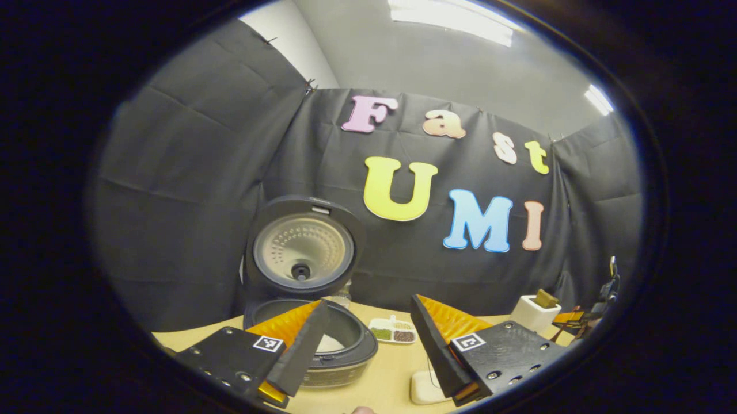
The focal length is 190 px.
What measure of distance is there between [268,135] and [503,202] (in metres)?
1.374

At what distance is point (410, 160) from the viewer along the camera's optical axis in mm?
910

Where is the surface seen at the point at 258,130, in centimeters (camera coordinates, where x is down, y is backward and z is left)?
(-49.1, -78.5, 59.3)

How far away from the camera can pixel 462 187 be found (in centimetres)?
85.2

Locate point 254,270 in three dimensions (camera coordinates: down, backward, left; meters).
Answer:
(0.141, -0.308, 0.234)

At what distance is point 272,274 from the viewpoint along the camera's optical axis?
34.4 centimetres

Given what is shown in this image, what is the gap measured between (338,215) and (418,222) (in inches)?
22.68

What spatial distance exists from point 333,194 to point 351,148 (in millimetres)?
316

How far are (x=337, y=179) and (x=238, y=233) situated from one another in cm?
57.8

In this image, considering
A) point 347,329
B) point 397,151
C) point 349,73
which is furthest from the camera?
point 349,73

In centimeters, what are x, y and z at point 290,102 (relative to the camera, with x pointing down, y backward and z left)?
(-84.0, -97.0, 52.8)

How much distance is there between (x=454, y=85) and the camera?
1843 mm

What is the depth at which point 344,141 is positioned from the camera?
960 mm

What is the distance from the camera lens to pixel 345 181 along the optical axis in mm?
897

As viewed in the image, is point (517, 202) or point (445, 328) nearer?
point (445, 328)

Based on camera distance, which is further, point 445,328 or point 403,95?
point 403,95

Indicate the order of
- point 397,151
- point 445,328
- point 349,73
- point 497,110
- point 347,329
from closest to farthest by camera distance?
point 445,328, point 347,329, point 397,151, point 497,110, point 349,73

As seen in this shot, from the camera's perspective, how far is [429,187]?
0.860 metres

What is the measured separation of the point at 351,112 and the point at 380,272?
3.480ft

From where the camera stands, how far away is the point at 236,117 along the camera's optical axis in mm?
629

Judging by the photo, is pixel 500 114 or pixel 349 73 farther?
pixel 349 73

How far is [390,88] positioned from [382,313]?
3295 mm

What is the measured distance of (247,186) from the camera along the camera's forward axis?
76.5cm
